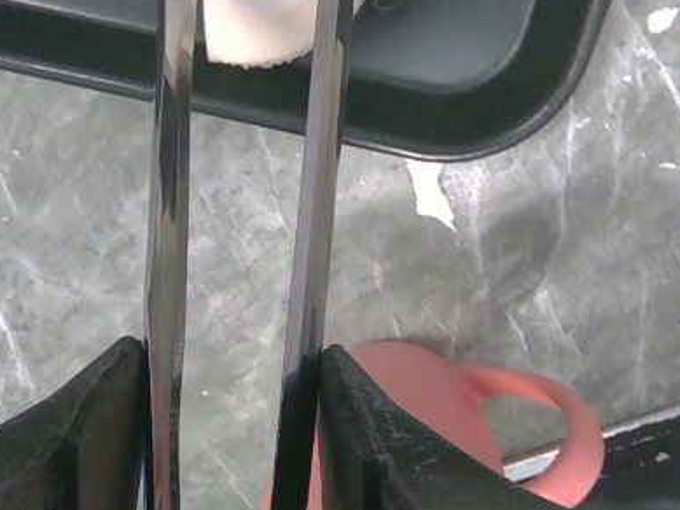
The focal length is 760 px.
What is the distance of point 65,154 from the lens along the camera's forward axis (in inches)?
10.63

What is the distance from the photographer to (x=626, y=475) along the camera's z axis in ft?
1.012

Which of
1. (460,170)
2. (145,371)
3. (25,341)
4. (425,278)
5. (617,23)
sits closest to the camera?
(145,371)

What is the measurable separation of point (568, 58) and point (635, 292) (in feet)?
0.318

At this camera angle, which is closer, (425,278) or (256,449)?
(425,278)

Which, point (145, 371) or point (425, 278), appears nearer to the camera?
point (145, 371)

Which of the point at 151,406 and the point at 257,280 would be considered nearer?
the point at 151,406

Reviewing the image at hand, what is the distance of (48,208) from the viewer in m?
0.281

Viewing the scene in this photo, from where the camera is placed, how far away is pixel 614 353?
0.285 m

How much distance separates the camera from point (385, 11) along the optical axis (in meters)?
0.236

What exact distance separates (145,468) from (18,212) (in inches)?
7.21

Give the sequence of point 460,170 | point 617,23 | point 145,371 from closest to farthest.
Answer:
point 145,371, point 617,23, point 460,170

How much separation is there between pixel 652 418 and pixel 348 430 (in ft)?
0.761

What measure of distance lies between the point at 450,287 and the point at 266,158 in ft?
0.267

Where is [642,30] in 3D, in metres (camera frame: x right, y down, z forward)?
(0.089, -0.066, 0.233)

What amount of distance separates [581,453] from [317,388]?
10.3 cm

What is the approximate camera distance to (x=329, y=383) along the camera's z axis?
12.2cm

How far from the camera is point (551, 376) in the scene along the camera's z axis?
293mm

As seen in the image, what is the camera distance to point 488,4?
0.763ft

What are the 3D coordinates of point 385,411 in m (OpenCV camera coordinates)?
(0.006, 0.022, 0.105)

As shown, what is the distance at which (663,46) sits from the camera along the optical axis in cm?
23.5

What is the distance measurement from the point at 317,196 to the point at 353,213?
0.134 metres

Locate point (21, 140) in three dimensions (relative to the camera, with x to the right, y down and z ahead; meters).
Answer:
(-0.118, -0.042, 0.269)
